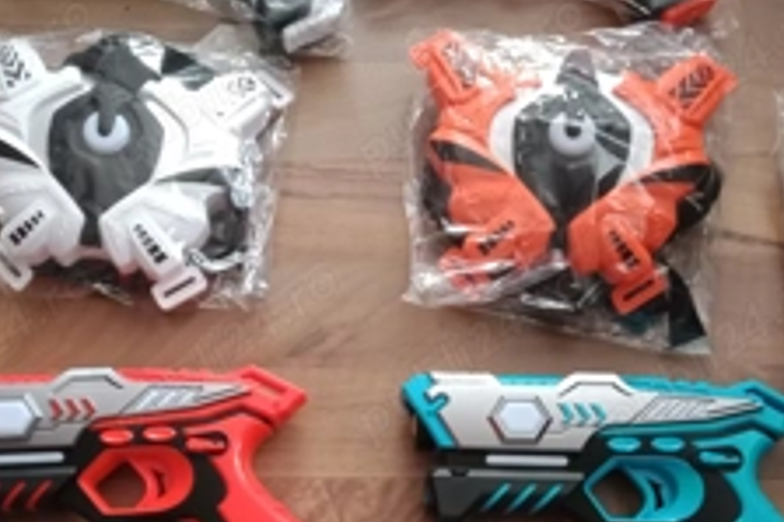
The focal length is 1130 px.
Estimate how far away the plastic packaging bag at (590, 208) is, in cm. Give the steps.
Endpoints: (640, 24), (640, 347)
Actual size ~ 18.0 cm
Size in pixels = 347 - 24 = 323 px
Depth = focal length * actual size / size in pixels = 1130 * 18.0 / 323 = 63.0 cm
